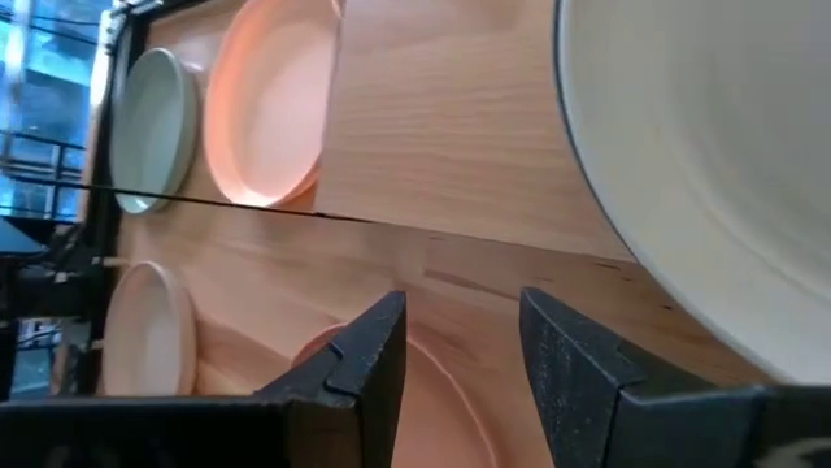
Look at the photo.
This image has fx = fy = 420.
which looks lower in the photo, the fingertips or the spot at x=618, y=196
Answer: The fingertips are lower in the photo.
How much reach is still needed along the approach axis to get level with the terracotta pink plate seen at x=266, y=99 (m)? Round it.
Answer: The terracotta pink plate seen at x=266, y=99: 0.29 metres.
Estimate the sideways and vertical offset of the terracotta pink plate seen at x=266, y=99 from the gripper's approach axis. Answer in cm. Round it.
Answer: It's 15 centimetres to the left and 4 centimetres up in the gripper's frame.
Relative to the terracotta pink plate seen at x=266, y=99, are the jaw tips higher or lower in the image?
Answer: In the image, the jaw tips appear lower than the terracotta pink plate seen at x=266, y=99.
